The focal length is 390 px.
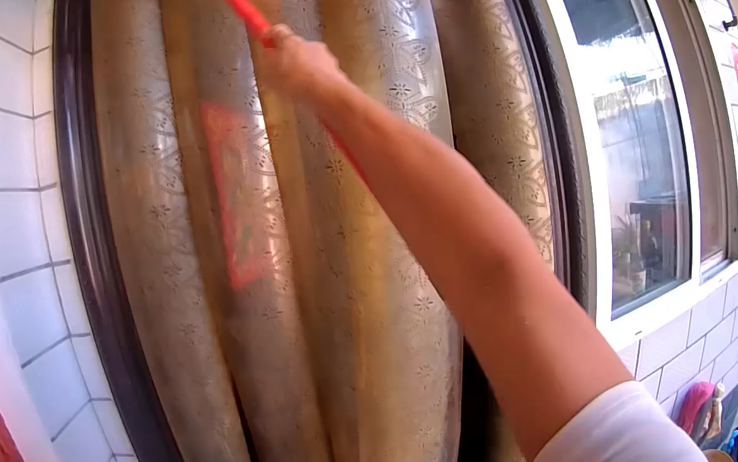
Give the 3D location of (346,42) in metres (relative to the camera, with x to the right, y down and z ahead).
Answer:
(-0.024, -0.274, 0.520)

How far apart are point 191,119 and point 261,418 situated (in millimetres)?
526

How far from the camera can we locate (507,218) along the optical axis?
0.236m

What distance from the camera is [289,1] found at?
535 millimetres

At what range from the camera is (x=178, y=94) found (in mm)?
556

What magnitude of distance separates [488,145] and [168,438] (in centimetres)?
75.9

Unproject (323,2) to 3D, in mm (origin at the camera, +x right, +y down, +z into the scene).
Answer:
(-57, -357, 532)

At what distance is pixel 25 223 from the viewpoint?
0.468 metres

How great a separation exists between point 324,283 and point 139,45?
0.501 metres

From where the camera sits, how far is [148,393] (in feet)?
1.820

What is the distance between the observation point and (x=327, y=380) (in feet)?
1.981

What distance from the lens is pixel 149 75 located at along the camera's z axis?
52.0cm

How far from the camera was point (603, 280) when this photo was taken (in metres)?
0.694

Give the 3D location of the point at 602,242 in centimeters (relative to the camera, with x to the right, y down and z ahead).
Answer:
(47.8, 2.2, 68.6)

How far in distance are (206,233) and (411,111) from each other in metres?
0.371

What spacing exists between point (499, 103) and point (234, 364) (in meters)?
0.612

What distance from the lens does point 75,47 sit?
489 millimetres

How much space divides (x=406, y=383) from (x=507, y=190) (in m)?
0.348
